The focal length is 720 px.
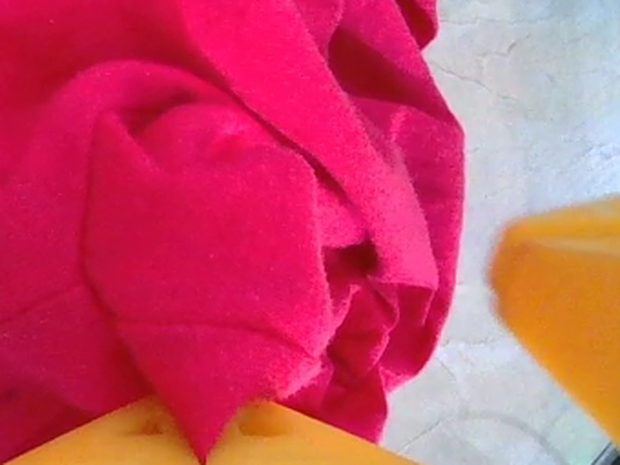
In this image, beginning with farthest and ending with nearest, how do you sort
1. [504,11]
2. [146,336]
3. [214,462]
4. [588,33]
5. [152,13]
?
[588,33] → [504,11] → [152,13] → [146,336] → [214,462]

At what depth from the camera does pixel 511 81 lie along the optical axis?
0.36 meters

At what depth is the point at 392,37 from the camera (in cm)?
21.3

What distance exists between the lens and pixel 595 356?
123 mm

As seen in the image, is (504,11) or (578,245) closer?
(578,245)

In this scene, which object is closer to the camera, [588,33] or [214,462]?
[214,462]

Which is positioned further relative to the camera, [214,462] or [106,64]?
[106,64]

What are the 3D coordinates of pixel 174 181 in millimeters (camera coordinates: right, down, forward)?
(-20, -7, 103)

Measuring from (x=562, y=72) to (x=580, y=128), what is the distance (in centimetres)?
4.0

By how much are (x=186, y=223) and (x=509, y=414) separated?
0.31 m

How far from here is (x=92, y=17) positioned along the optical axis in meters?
0.12

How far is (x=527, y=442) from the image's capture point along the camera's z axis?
0.39 metres

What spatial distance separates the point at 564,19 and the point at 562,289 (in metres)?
0.33

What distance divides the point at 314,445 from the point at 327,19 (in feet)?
0.43

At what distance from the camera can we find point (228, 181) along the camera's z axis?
103mm

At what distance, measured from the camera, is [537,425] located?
1.309ft

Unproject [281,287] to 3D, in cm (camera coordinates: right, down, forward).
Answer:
(-0.4, 0.7, 9.7)

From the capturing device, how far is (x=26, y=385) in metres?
0.11

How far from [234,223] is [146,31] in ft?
0.14

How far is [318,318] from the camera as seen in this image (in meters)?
0.10

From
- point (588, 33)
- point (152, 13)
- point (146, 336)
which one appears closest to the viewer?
point (146, 336)

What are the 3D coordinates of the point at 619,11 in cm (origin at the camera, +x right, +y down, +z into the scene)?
(19.6, -14.2, 48.0)
